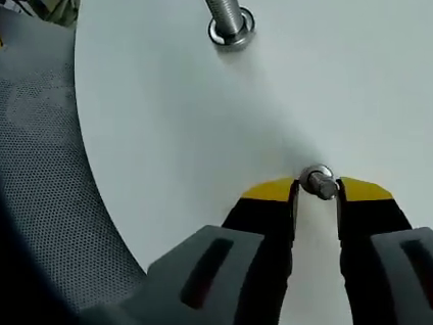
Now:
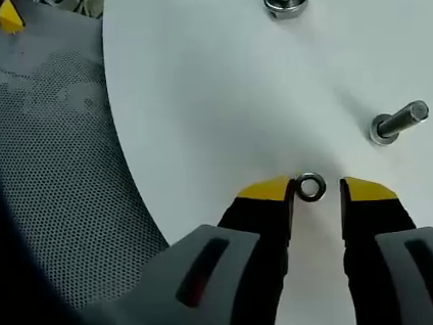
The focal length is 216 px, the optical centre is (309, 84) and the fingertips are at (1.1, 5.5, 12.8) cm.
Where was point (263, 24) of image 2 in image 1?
[212, 53]
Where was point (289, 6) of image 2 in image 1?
[233, 40]
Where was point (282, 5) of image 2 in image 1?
[226, 39]
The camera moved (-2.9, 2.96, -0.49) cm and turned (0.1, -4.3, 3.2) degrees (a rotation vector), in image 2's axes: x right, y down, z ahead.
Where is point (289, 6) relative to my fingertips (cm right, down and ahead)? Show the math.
Same point in image 1: (233, 40)
Lens distortion: too large to triangulate
Depth by eye ≈ 15.1 cm
Right of the camera ≈ -1.5 cm
Down from the camera ≈ -5.7 cm
From the fingertips = (right, down, depth) − fingertips = (-1.5, -5.7, 15.1) − (1.1, 5.5, 12.8) = (-2.6, -11.2, 2.3) cm
Between the fingers? no
